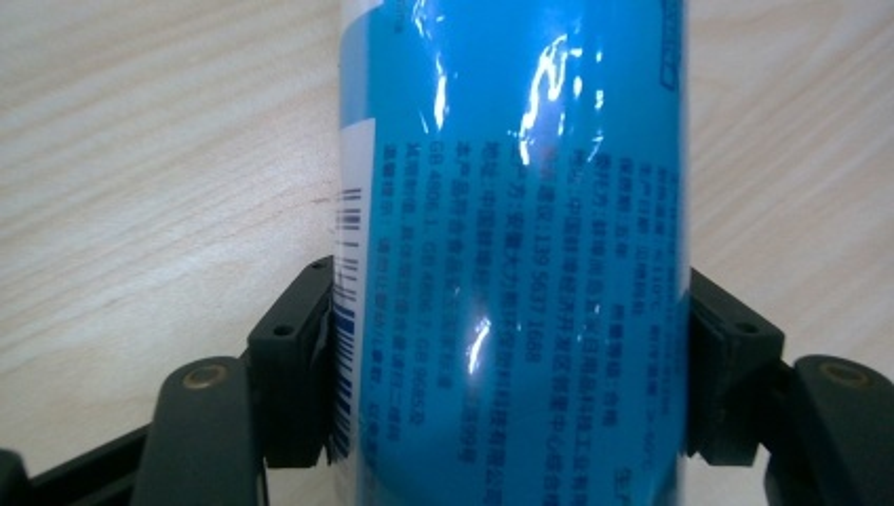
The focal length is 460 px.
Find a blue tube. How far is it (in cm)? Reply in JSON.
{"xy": [513, 262], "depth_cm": 6.0}
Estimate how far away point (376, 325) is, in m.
0.07
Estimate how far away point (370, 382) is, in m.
0.07
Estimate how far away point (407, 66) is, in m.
0.06
